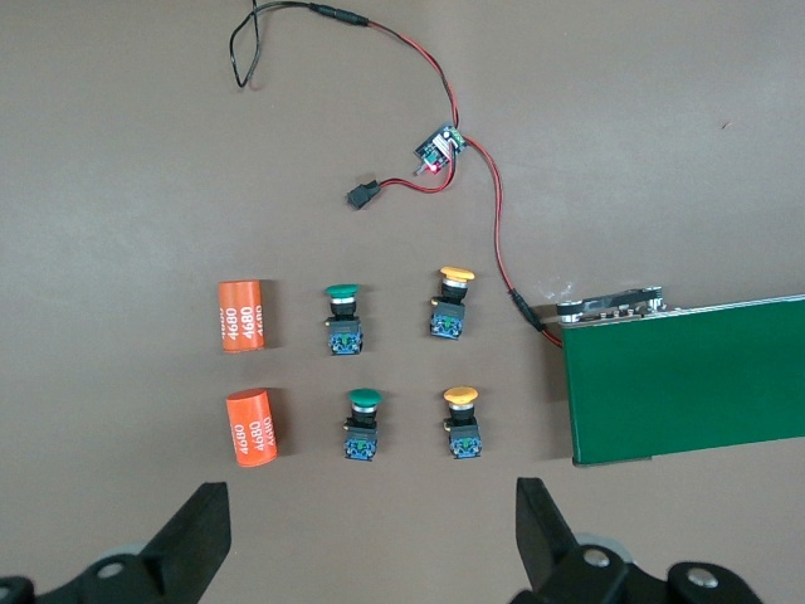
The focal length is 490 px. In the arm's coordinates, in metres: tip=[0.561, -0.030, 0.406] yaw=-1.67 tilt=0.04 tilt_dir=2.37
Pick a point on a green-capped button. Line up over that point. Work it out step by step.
Green-capped button: at (365, 397)
Spot straight below the gripper: (407, 317)
Offset right in the picture ~ -0.050 m
Offset up in the picture ~ -0.087 m
Picture right, in the arm's axes = (cos(yaw), sin(yaw)) = (cos(-1.67), sin(-1.67)) = (-0.099, -0.995)
Picture up, in the arm's axes = (-sin(yaw), cos(yaw)) = (0.995, -0.099)
Move = offset right * picture right + offset up * picture up = -0.050 * (-0.099, -0.995) + (-0.087) * (0.995, -0.099) = (-0.082, 0.058) m
Target = tip + move = (0.561, -0.030) + (-0.082, 0.058) = (0.479, 0.028) m
Distance to move = sqrt((-0.082)**2 + 0.058**2) = 0.100 m
Lined up before moving (within 0.02 m)? 0.100 >= 0.02, so no
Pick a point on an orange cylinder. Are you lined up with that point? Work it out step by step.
Orange cylinder: at (239, 296)
Spot straight below the gripper: (407, 317)
Offset right in the picture ~ -0.184 m
Offset up in the picture ~ 0.033 m
Picture right, in the arm's axes = (cos(yaw), sin(yaw)) = (cos(-1.67), sin(-1.67)) = (-0.099, -0.995)
Picture up, in the arm's axes = (-sin(yaw), cos(yaw)) = (0.995, -0.099)
Move = offset right * picture right + offset up * picture up = -0.184 * (-0.099, -0.995) + 0.033 * (0.995, -0.099) = (0.051, 0.180) m
Target = tip + move = (0.561, -0.030) + (0.051, 0.180) = (0.612, 0.150) m
Distance to move = sqrt(0.051**2 + 0.180**2) = 0.187 m
Lined up (within 0.02 m)? 0.187 >= 0.02, so no
